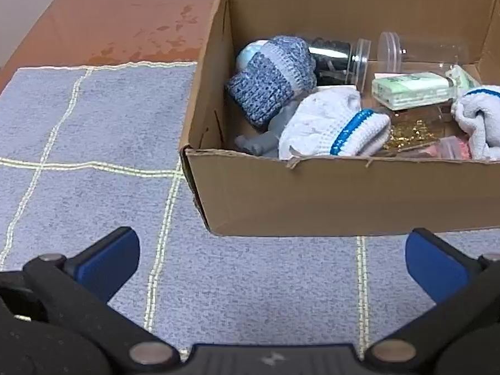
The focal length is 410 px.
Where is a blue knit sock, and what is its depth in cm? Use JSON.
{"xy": [278, 70], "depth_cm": 33.8}
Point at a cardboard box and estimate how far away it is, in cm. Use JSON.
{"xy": [244, 195], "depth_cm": 25.8}
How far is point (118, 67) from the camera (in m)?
0.448
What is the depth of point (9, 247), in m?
0.297
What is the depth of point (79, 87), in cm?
42.7
